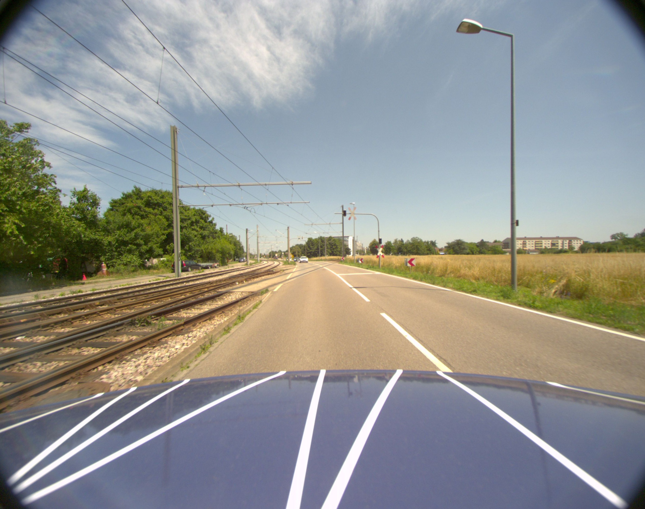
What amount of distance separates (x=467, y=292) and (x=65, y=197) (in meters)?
23.5

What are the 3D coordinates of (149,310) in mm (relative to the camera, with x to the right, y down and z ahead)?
(-6103, 1867, 7928)

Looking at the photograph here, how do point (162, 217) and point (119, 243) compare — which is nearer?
point (119, 243)

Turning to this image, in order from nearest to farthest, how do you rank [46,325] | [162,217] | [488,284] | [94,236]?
[46,325] < [488,284] < [94,236] < [162,217]

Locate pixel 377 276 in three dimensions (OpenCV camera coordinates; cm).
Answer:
(368, 135, 1540)

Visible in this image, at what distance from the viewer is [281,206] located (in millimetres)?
18271

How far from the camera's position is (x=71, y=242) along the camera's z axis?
62.6 feet

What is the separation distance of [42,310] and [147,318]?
5.05 m

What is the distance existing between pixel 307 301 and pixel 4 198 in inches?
633

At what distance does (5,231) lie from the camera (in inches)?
432

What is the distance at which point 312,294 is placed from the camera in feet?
30.9

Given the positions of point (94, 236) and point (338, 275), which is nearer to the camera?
point (338, 275)

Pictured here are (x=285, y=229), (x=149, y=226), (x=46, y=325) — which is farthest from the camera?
(x=285, y=229)

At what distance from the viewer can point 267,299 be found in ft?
28.4

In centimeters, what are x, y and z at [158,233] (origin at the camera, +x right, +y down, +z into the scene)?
(-2225, -311, 3042)

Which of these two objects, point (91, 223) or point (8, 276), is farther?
point (91, 223)

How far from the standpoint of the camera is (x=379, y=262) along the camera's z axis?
84.5ft

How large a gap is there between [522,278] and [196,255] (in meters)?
38.0

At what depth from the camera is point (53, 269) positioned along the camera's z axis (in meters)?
15.6

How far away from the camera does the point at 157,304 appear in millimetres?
8664

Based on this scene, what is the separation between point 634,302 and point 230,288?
14.8m

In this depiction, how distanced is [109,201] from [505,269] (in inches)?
1974

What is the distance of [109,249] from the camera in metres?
21.9
